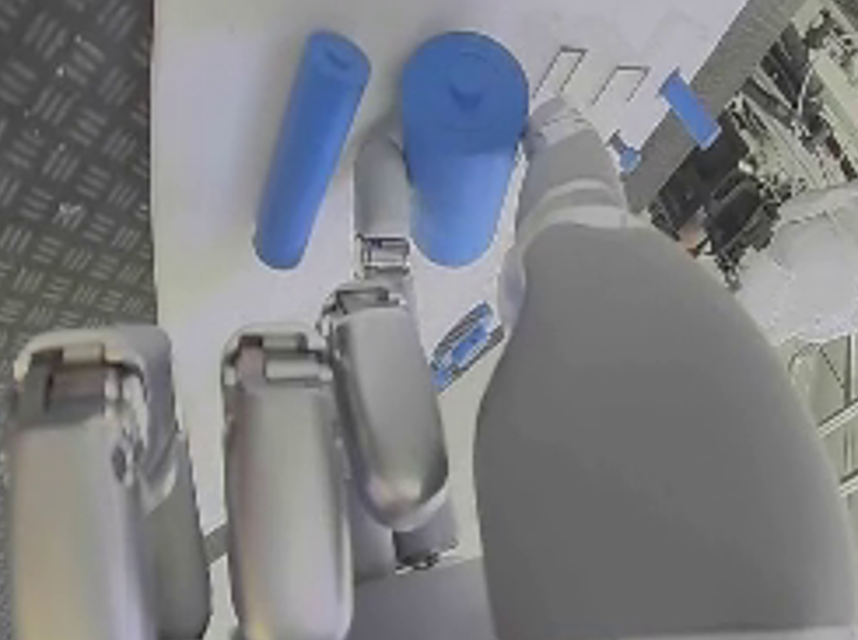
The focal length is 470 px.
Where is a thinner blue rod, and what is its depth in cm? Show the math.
Location: (306, 148)
Opposite edges: (274, 267), (342, 39)
Apparent span = √((342 - 274)² + (267 - 39)²) = 238 px
Real span ≈ 5.0 cm
Distance = focal length × real span / apparent span = 470 × 5.0 / 238 = 9.9 cm
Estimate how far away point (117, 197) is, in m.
0.086
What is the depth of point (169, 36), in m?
0.070
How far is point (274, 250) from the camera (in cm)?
11.2
